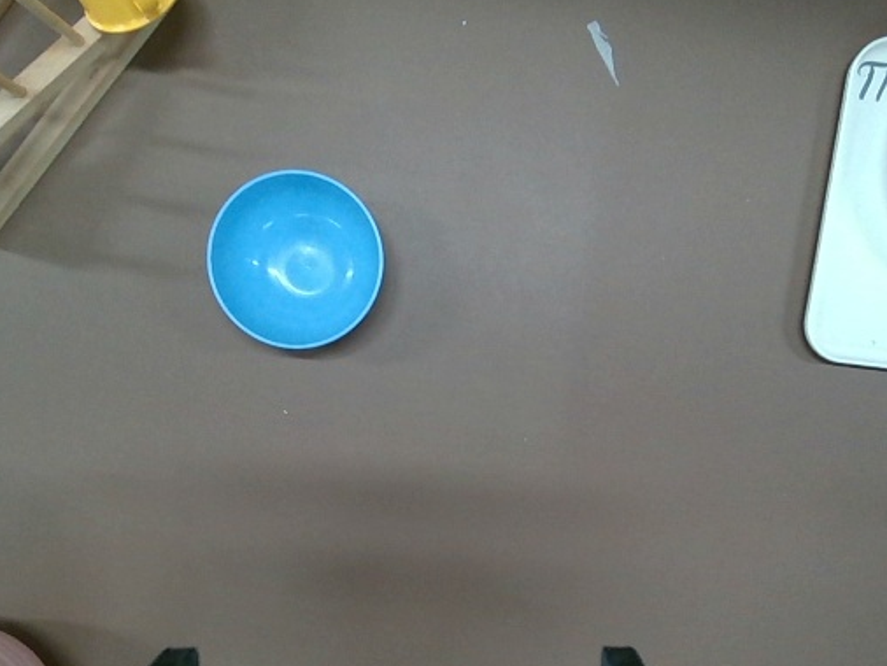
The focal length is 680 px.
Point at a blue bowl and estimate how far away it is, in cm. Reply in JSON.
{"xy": [293, 249], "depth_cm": 55.6}
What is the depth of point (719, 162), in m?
0.565
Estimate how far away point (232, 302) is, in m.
0.534
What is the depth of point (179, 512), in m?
0.592
